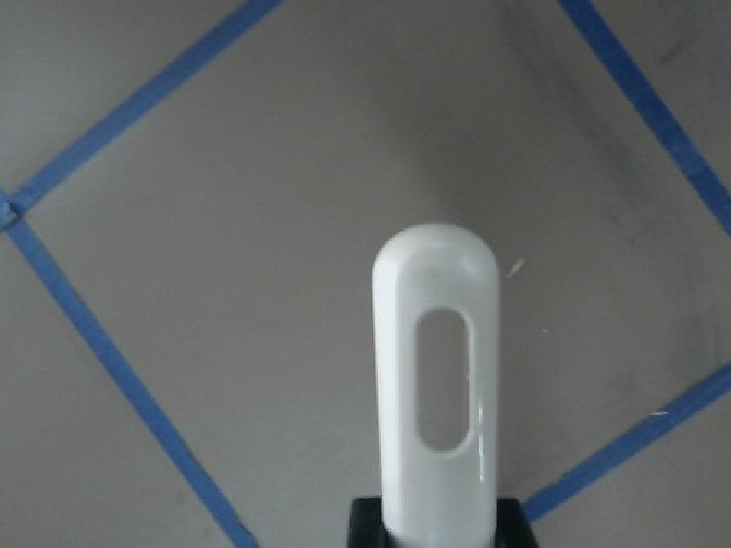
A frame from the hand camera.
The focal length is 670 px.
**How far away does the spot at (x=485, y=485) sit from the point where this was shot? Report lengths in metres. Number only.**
0.140

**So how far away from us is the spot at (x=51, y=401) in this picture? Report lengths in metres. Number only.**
0.302

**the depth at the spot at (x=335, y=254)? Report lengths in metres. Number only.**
0.283

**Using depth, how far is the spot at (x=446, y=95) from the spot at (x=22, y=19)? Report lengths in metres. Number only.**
0.185

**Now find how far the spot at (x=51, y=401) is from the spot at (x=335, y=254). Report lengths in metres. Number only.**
0.145

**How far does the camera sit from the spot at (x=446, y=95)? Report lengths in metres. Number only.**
0.275

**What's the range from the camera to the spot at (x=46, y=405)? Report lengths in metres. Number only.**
0.302

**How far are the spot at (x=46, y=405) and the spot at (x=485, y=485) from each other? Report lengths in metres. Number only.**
0.234

